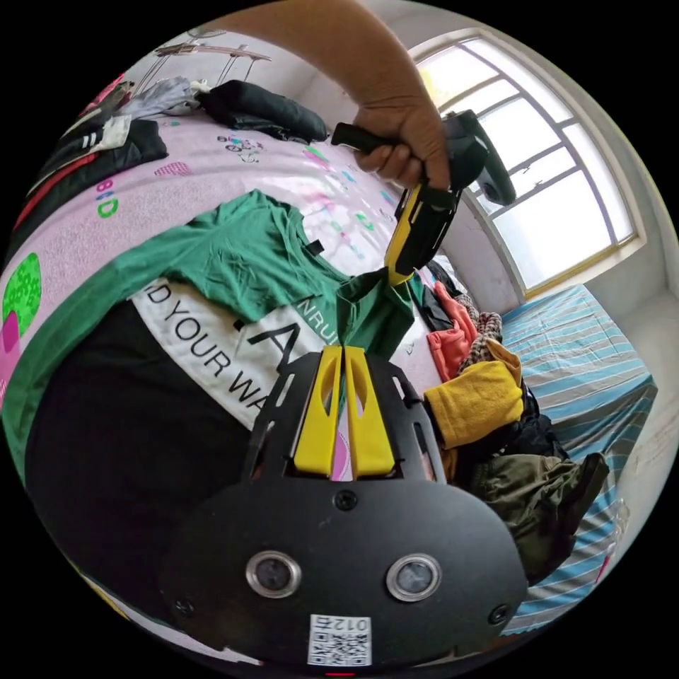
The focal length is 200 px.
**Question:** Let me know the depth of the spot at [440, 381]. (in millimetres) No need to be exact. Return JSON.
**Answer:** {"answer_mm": 621}

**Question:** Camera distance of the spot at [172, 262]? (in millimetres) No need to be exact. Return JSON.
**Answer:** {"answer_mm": 197}

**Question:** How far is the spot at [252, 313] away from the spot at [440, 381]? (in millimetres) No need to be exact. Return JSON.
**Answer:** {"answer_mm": 612}

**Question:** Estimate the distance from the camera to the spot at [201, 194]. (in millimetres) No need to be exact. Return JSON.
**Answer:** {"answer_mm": 267}

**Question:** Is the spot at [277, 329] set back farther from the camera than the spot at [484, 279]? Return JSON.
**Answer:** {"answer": false}

